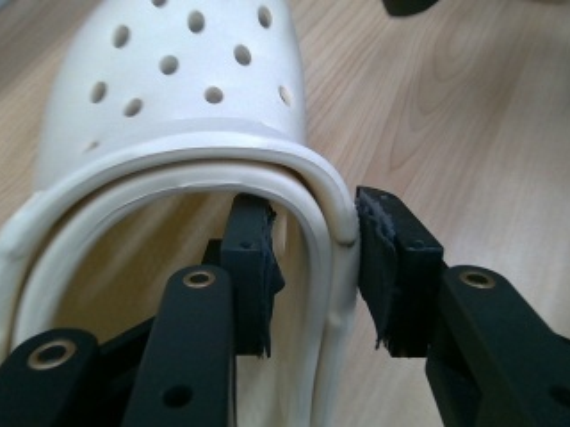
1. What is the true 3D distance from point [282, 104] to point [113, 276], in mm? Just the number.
105
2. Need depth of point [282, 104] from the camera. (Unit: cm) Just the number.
11.4
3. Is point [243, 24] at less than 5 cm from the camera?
nope
